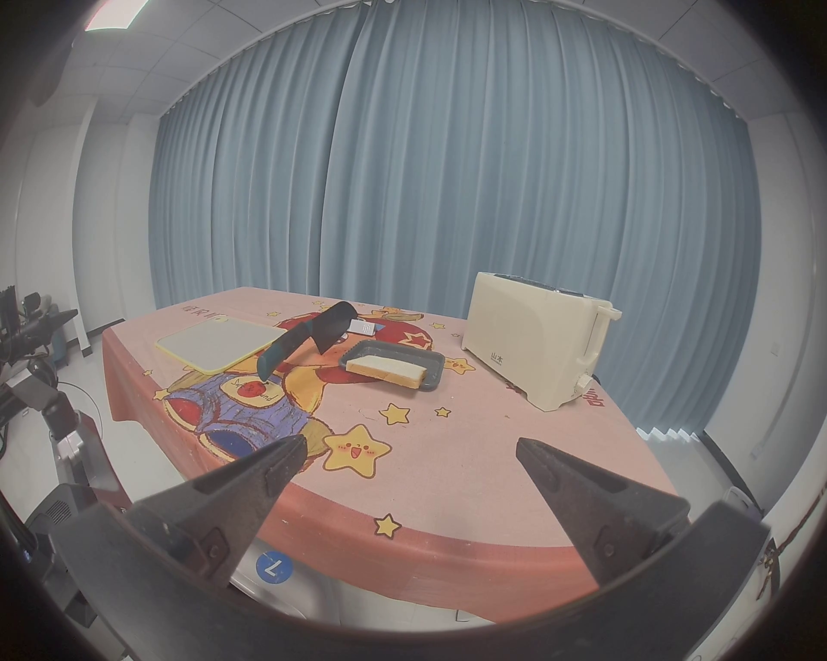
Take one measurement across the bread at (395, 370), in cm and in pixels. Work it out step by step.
Actual size: about 10.1 cm
Edges: (352, 359), (423, 378)
Apparent size = sqrt((423 - 352)^2 + (378 - 359)^2) = 73 px
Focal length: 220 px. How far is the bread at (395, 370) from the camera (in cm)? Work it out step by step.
Depth = focal length * actual size / apparent size = 220 * 10.1 / 73 = 30.4 cm
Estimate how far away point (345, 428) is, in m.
0.227
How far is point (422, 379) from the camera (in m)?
0.315
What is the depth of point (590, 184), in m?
0.788
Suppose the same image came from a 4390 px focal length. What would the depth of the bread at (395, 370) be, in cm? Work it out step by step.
Depth = focal length * actual size / apparent size = 4390 * 10.1 / 73 = 607.4 cm
